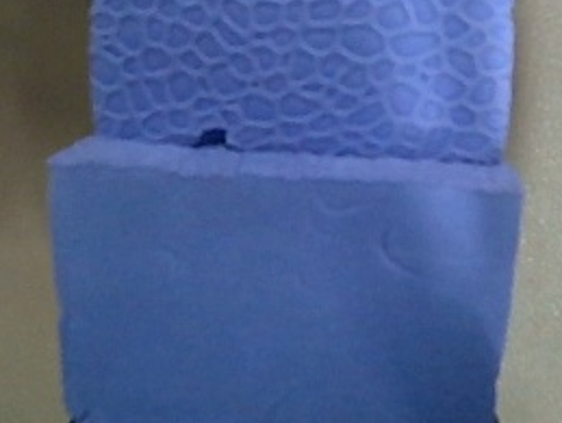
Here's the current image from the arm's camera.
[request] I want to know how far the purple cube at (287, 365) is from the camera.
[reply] approximately 0.111 m
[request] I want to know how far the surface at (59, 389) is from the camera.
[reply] approximately 0.212 m
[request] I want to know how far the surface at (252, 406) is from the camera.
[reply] approximately 0.114 m
